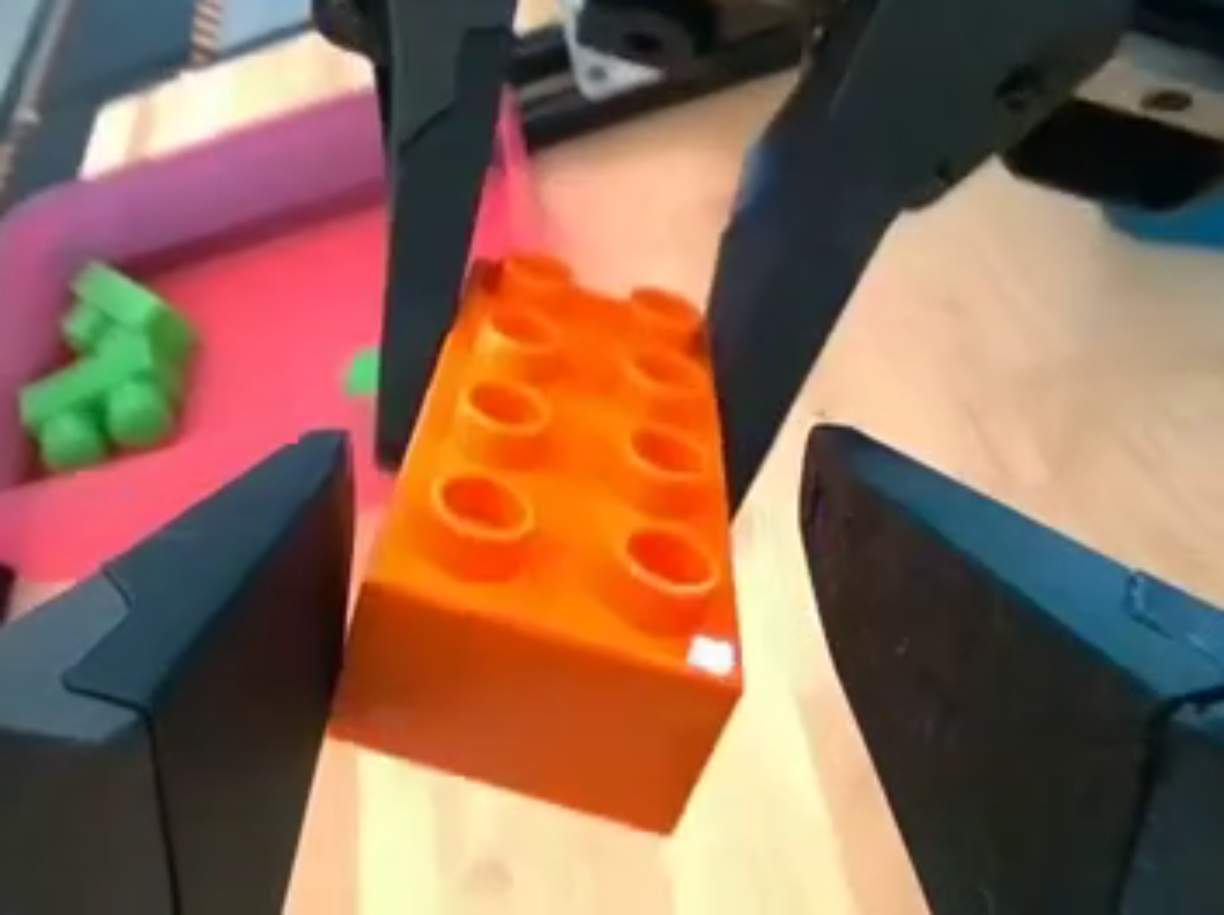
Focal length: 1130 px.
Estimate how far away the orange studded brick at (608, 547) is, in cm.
9.4
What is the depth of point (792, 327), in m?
0.14
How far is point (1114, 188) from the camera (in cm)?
18.1
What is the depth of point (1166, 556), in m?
0.32
